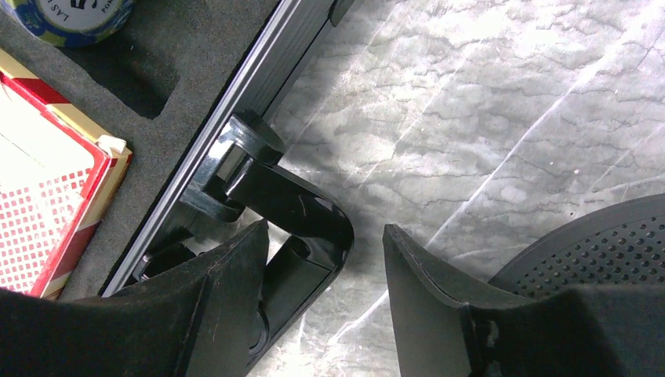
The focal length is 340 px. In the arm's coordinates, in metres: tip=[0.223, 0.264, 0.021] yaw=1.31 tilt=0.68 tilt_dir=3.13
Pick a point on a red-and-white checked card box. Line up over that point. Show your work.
Red-and-white checked card box: at (46, 181)
Spot straight below the gripper: (325, 229)
Offset right in the image ≈ -0.079 m
Offset up in the image ≈ 0.029 m
Image right, in the arm's axes = (cos(yaw), sin(yaw)) = (cos(1.31), sin(1.31)) = (0.258, 0.966)
Image up, in the arm's axes = (-sin(yaw), cos(yaw)) = (-0.966, 0.258)
Move = offset right * image right + offset up * image up = -0.079 * (0.258, 0.966) + 0.029 * (-0.966, 0.258) = (-0.048, -0.069) m
New position = tip + move = (0.223, 0.264) + (-0.048, -0.069) = (0.175, 0.195) m
Distance to move = sqrt((-0.048)^2 + (-0.069)^2) = 0.084 m
Lined up already (within 0.02 m)? 0.084 >= 0.02, so no
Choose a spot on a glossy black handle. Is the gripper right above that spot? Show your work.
Glossy black handle: at (294, 208)
Spot straight below the gripper: (325, 229)
Offset right in the image ≈ -0.006 m
Offset up in the image ≈ 0.015 m
Image right, in the arm's axes = (cos(yaw), sin(yaw)) = (cos(1.31), sin(1.31)) = (0.258, 0.966)
Image up, in the arm's axes = (-sin(yaw), cos(yaw)) = (-0.966, 0.258)
Move = offset right * image right + offset up * image up = -0.006 * (0.258, 0.966) + 0.015 * (-0.966, 0.258) = (-0.016, -0.002) m
New position = tip + move = (0.223, 0.264) + (-0.016, -0.002) = (0.207, 0.262) m
Distance to move = sqrt((-0.016)^2 + (-0.002)^2) = 0.016 m
Lined up (within 0.02 m)? 0.016 < 0.02, so yes
